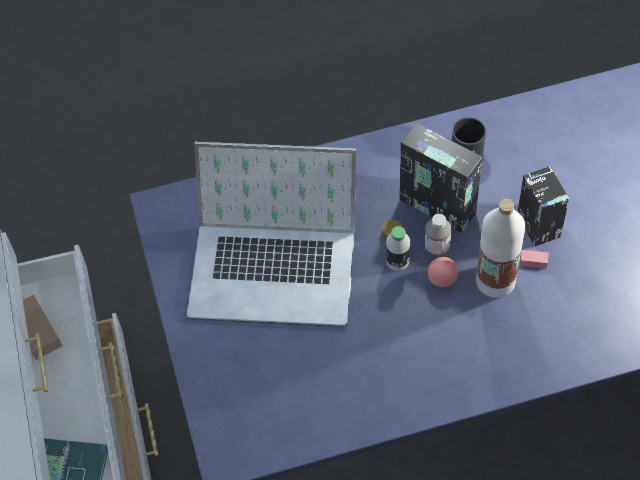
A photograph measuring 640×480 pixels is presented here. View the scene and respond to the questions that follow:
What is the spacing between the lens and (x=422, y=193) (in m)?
3.060

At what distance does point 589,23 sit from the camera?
14.493 ft

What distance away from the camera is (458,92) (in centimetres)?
429.2

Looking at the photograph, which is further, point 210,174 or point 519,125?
point 519,125

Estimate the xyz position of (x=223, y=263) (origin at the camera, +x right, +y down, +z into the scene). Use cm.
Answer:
(-21.8, 5.3, 305.9)

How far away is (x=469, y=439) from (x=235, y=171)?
112.6cm

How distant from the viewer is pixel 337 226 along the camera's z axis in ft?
10.109

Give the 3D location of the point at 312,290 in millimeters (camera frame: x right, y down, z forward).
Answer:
(-17, 113, 3015)

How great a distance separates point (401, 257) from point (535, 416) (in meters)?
0.931

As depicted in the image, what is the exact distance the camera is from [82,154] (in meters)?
4.223

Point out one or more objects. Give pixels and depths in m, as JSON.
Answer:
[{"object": "box", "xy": [439, 176], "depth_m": 2.961}, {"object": "bottle", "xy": [500, 250], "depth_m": 2.829}]

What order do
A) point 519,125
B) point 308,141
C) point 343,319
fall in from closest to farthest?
point 343,319 < point 519,125 < point 308,141

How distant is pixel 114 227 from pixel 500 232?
1624mm

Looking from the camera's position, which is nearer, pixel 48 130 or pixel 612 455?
pixel 612 455

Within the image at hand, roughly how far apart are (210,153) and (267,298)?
0.346 metres

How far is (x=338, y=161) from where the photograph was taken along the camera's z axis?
298.6 cm

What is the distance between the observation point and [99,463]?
3.236 metres

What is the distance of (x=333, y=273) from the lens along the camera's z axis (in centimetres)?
303.6
